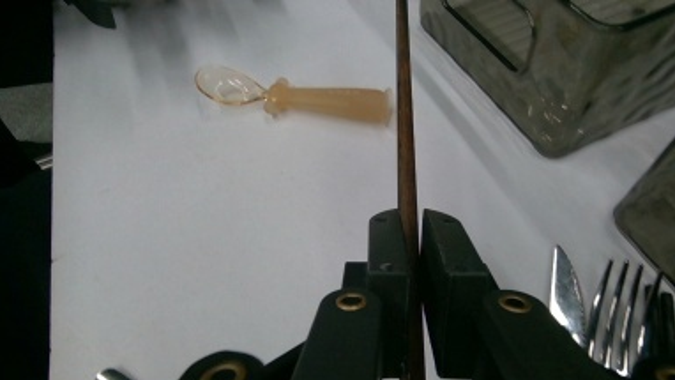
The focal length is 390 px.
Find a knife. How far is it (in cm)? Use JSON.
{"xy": [566, 303], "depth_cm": 16.2}
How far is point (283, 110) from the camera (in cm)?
24.5
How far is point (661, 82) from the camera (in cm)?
18.2
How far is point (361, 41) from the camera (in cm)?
27.5
